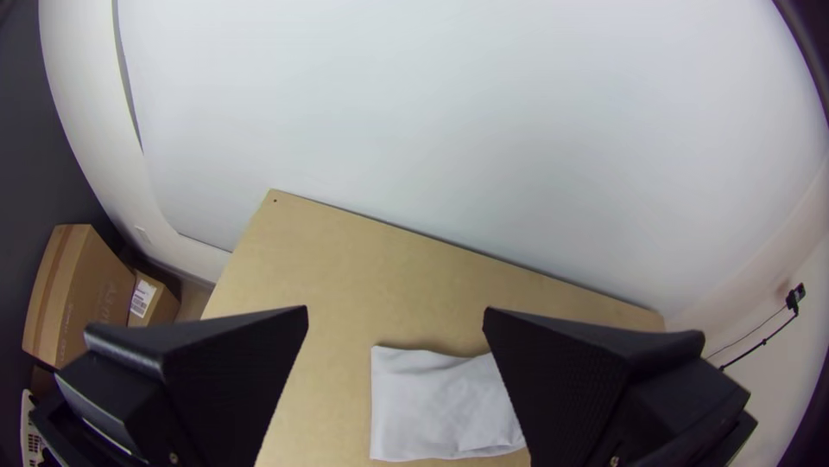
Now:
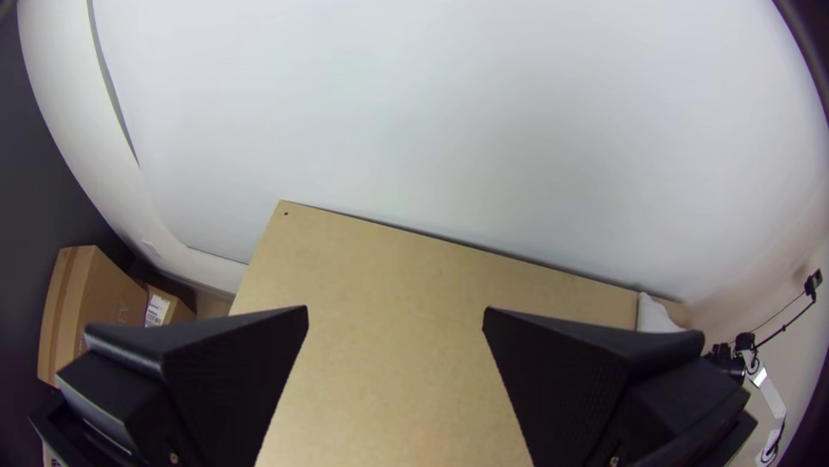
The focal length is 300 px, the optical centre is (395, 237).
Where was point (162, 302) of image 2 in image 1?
[149, 288]
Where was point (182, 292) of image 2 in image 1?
[168, 280]
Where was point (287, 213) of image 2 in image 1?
[276, 202]
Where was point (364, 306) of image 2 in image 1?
[340, 285]
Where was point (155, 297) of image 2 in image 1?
[142, 283]
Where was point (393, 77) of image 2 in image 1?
[376, 83]
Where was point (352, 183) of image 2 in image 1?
[336, 176]
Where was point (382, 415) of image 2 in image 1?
[350, 385]
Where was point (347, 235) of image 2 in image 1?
[329, 223]
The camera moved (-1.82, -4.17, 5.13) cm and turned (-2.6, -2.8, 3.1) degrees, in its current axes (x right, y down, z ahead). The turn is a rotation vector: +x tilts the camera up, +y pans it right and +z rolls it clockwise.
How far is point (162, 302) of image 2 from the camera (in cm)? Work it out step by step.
Match in image 1: (149, 288)
Lens distortion: too large to triangulate
Estimated depth: about 93.5 cm
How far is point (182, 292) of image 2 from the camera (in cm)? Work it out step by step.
Match in image 1: (168, 280)
Lens distortion: too large to triangulate
Estimated depth: about 114.9 cm
